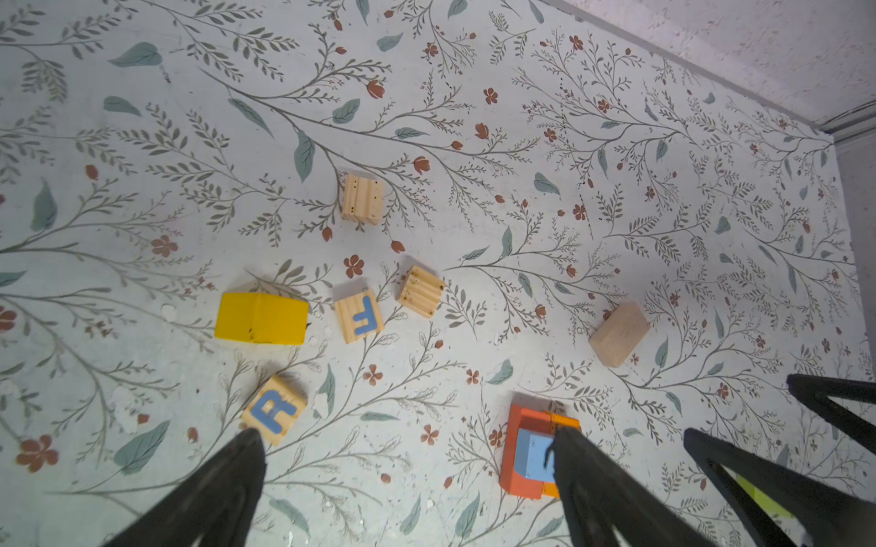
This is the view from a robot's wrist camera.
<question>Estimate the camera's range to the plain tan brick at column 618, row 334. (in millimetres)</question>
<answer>288 mm from the camera.</answer>
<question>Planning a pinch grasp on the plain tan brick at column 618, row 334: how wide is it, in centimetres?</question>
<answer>Probably around 3.6 cm.</answer>
